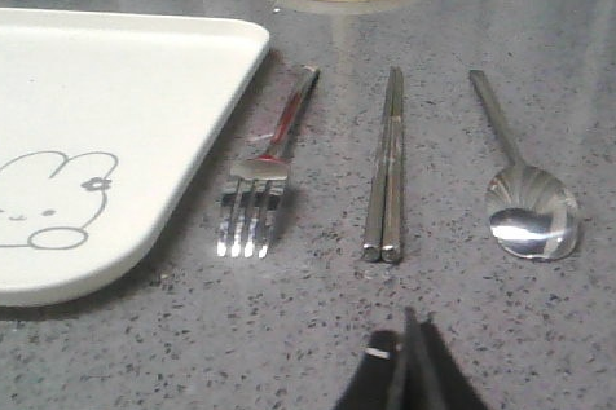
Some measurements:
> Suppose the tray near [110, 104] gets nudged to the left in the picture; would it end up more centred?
no
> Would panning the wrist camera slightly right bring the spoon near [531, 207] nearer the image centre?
yes
